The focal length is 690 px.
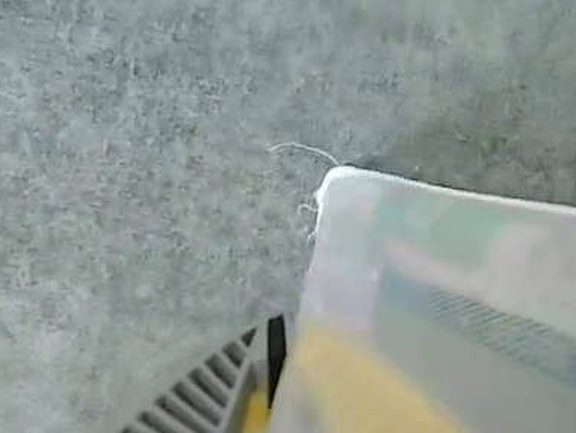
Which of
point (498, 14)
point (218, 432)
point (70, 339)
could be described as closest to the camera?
point (218, 432)

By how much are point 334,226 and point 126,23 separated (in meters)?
0.094

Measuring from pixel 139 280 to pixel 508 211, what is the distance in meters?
0.131

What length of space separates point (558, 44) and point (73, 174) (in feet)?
0.549

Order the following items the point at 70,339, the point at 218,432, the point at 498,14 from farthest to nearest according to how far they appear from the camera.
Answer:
the point at 70,339 > the point at 498,14 > the point at 218,432

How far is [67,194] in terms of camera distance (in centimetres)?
23.8

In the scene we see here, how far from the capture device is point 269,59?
226mm

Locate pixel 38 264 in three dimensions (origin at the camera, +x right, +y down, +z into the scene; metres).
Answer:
(-0.087, 0.017, 0.244)

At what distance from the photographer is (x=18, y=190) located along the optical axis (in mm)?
237

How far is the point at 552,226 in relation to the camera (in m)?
0.233

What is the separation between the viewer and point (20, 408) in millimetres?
258

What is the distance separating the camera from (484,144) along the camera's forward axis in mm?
234

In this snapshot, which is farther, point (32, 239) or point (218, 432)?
point (32, 239)

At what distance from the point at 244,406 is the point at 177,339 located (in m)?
0.149

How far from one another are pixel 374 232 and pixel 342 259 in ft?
0.047

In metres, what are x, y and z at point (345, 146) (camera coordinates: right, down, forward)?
(0.020, -0.024, 0.234)

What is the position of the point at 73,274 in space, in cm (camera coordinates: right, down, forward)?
(-7.5, 2.0, 24.5)

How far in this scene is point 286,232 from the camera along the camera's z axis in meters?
0.241

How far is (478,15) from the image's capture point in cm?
22.3

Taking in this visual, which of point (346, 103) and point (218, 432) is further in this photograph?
point (346, 103)

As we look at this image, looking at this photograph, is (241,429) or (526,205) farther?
(526,205)

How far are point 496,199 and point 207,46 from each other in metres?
0.109

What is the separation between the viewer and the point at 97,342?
0.826 feet
